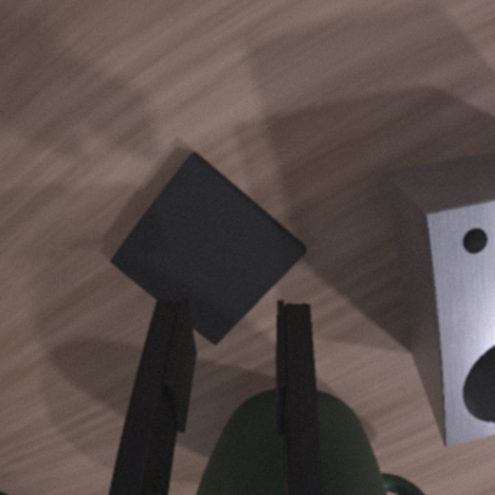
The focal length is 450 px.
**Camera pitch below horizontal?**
About 69°

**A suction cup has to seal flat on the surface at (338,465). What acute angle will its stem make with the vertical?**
About 87°

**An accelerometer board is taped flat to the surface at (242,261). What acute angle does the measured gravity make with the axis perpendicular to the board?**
About 0°

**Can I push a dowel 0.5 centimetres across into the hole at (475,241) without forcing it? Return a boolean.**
True

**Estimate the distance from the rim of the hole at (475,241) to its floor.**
About 0.9 centimetres

